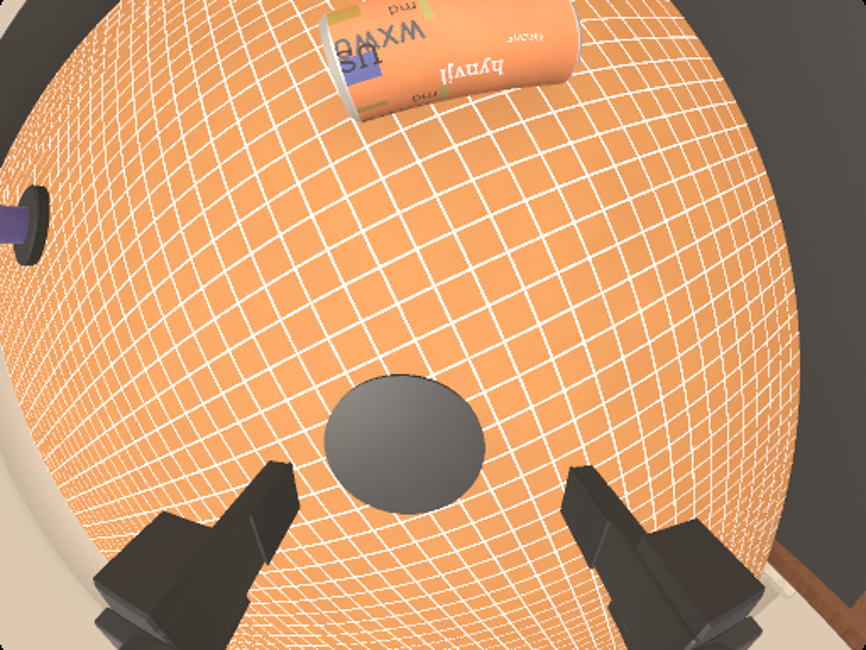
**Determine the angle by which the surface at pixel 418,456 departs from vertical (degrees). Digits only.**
90

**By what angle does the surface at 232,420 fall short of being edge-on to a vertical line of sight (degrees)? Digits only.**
90

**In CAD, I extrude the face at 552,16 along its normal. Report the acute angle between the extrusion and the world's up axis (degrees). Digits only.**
24

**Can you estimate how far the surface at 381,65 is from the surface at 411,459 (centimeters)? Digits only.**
20.9

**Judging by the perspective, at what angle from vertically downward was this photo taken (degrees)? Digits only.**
8

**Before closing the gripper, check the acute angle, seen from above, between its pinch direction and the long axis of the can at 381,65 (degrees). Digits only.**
17

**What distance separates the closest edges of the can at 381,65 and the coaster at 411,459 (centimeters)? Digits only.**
13.8

